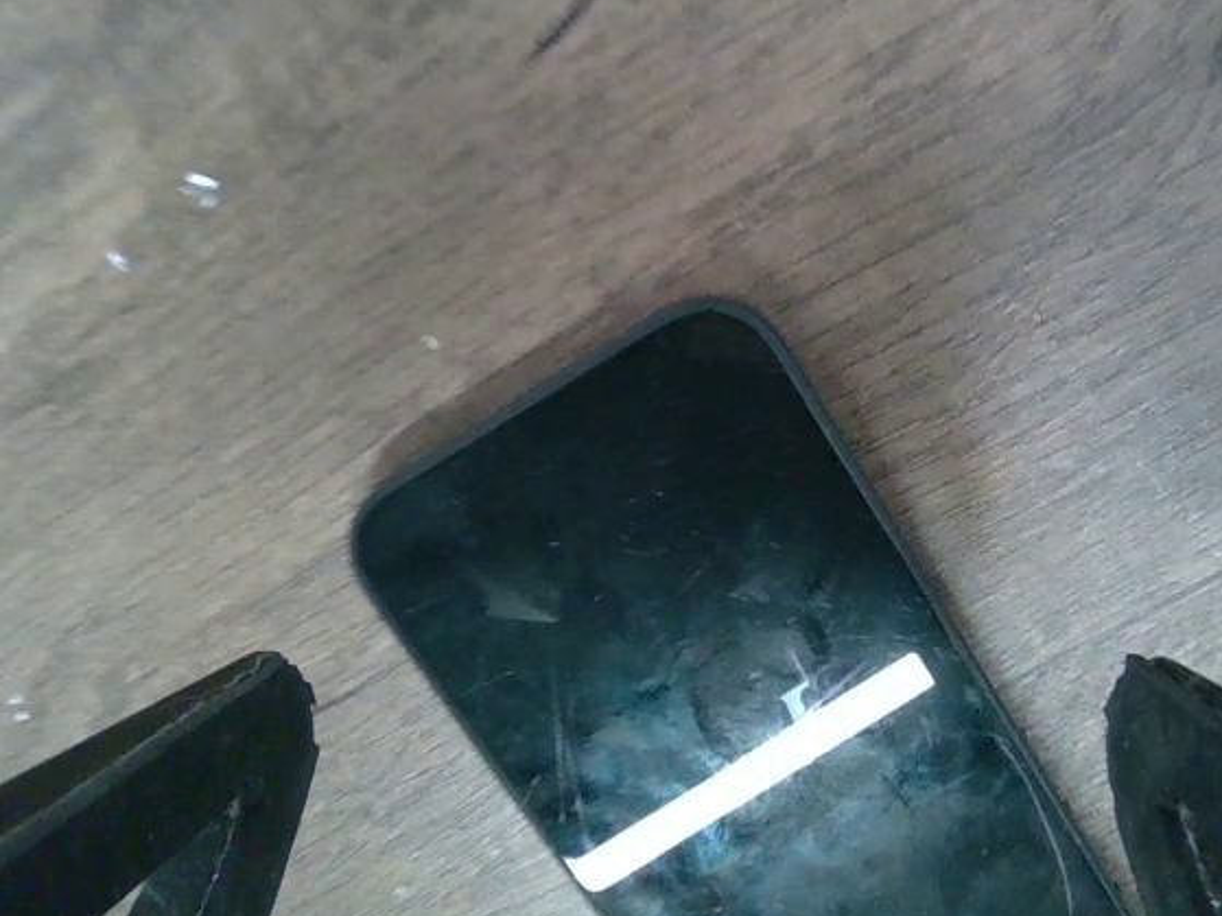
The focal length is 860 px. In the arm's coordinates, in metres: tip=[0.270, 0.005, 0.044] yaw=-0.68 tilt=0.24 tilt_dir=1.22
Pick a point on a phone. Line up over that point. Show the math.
Phone: at (652, 586)
Spot straight below the gripper: (724, 603)
Gap right in the picture ≈ -0.011 m
Gap up in the picture ≈ 0.003 m
Picture right, in the arm's axes = (cos(yaw), sin(yaw)) = (cos(-0.68), sin(-0.68)) = (0.778, -0.629)
Picture up, in the arm's axes = (-sin(yaw), cos(yaw)) = (0.629, 0.778)
Move = gap right × picture right + gap up × picture up = -0.011 × (0.778, -0.629) + 0.003 × (0.629, 0.778) = (-0.007, 0.009) m
New position = tip + move = (0.270, 0.005) + (-0.007, 0.009) = (0.263, 0.014) m
Distance to move = √((-0.007)² + 0.009²) = 0.011 m
Lined up before the move (within 0.02 m)? 0.011 < 0.02, so yes
